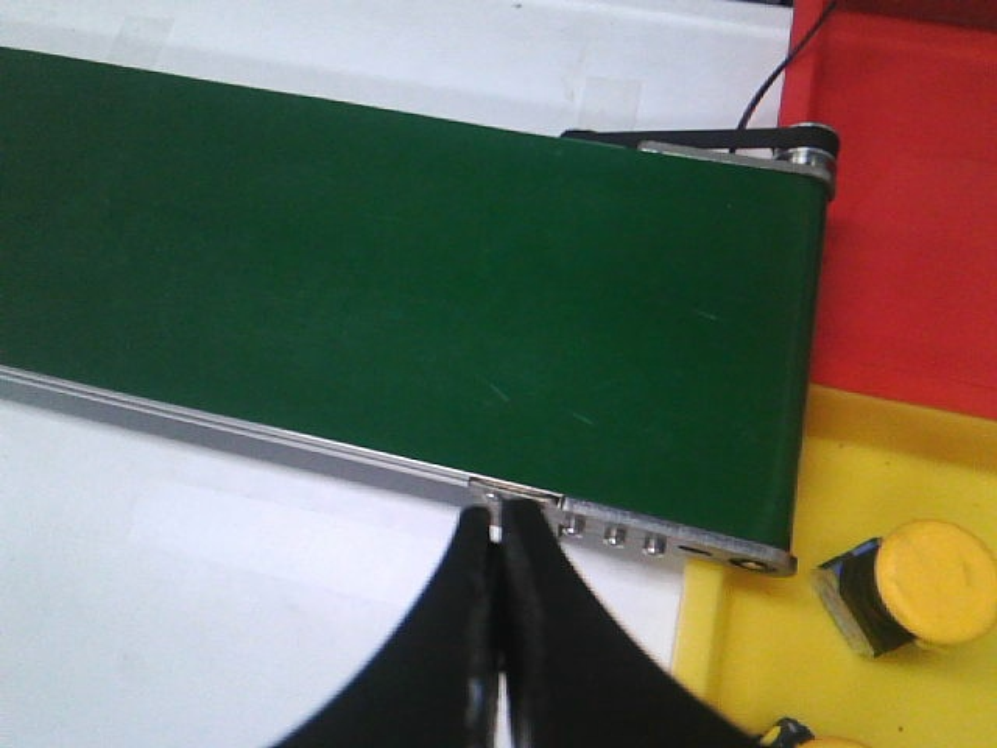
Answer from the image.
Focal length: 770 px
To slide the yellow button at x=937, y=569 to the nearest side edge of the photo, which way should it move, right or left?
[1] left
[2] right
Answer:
[2] right
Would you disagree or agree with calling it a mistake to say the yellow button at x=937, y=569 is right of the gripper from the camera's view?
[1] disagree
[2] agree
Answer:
[1] disagree
